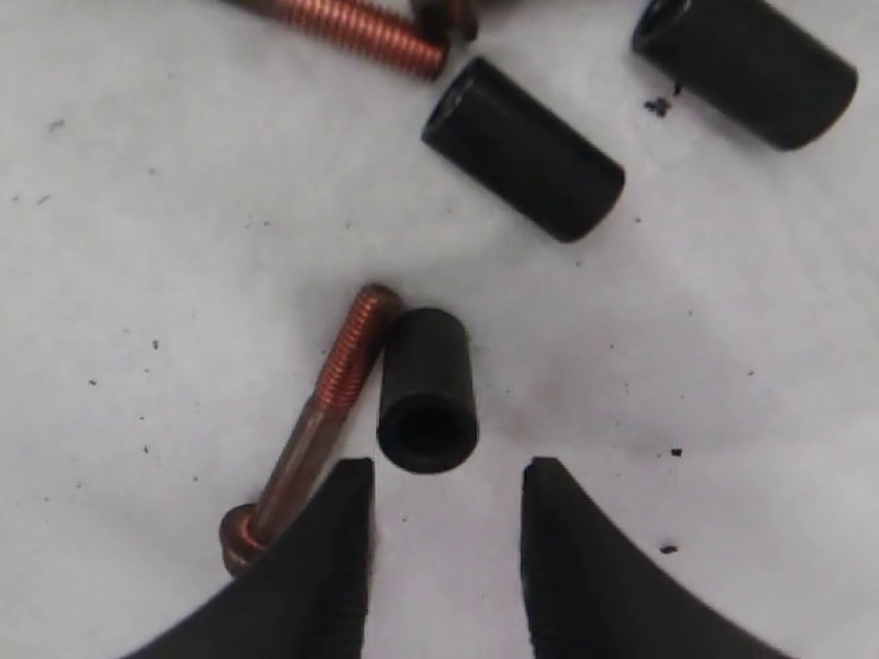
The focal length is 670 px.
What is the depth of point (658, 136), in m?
0.128
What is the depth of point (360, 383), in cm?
14.3
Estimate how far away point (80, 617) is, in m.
0.181
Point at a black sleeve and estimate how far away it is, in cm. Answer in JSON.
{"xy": [427, 389], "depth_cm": 11.5}
